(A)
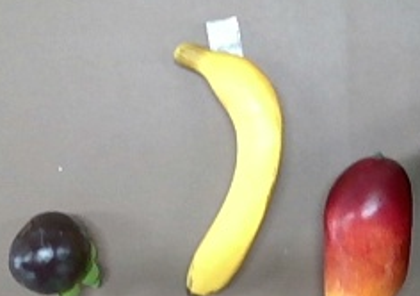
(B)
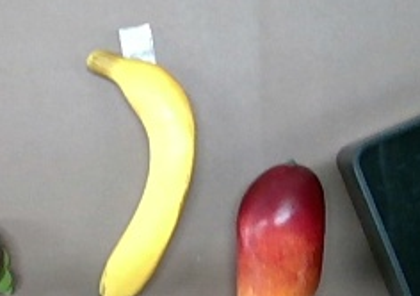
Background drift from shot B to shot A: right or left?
right
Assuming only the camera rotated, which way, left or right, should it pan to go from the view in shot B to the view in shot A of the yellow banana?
left
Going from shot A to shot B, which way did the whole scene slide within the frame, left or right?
left
